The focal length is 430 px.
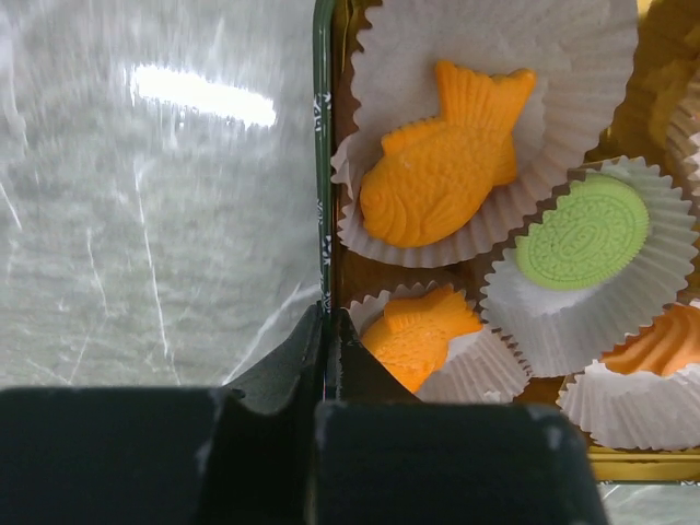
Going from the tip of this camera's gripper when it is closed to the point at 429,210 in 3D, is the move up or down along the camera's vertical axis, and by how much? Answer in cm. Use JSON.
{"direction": "up", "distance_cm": 3.4}

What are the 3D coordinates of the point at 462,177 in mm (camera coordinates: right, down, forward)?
(32, -25, 121)

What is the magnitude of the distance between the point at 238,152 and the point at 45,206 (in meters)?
0.076

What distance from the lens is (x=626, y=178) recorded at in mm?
128

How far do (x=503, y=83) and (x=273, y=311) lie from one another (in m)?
0.124

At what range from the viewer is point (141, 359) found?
203 millimetres

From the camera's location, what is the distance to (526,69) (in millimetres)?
112

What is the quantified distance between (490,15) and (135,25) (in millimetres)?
97

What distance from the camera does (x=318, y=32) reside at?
112 millimetres

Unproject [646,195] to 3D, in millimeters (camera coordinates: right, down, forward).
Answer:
(92, -22, 131)

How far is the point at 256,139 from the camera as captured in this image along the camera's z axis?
5.53 inches

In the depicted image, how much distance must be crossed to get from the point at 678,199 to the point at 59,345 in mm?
250

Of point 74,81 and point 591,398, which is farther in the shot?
point 591,398

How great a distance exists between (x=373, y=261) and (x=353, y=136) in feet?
0.170

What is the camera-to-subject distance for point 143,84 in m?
0.130

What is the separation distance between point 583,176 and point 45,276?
0.201 metres

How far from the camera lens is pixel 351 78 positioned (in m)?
0.113

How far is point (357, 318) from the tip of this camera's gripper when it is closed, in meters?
0.013

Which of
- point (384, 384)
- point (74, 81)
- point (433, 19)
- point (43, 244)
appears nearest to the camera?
point (384, 384)

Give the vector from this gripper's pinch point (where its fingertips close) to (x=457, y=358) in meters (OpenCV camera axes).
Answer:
(0.050, 0.020, 0.023)

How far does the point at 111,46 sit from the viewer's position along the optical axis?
0.404 feet

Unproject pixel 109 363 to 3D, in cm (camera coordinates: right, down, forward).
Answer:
(-11.5, 4.7, 20.5)

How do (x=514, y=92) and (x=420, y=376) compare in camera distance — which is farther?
(x=420, y=376)

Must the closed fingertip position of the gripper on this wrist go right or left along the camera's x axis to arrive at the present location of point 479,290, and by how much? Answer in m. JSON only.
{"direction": "right", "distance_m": 0.054}

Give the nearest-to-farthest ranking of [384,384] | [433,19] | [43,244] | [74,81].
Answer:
[384,384] < [433,19] < [74,81] < [43,244]

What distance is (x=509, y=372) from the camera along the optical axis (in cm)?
17.1
